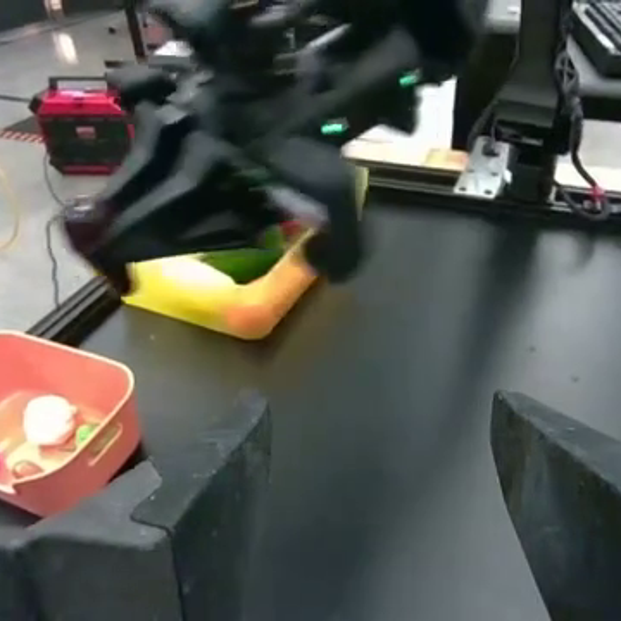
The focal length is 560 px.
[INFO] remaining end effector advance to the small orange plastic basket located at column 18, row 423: 27.6 centimetres.
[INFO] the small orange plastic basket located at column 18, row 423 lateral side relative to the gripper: Left.
